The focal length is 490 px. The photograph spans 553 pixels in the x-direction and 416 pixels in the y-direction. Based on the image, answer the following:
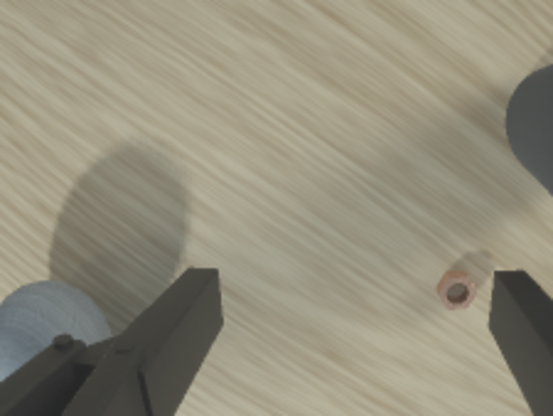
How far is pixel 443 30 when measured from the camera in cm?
19.0

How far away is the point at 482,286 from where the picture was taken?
0.701ft

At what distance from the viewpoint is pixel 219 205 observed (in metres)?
0.226

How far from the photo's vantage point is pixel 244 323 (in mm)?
239

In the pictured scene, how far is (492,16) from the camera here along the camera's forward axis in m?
0.184

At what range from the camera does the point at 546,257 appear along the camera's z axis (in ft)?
0.672

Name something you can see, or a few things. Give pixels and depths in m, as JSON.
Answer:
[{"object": "nut", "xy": [455, 301], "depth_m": 0.212}, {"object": "ball", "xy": [38, 323], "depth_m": 0.199}]

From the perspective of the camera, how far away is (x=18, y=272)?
258 mm

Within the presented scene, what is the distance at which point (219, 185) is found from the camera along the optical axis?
22.4cm
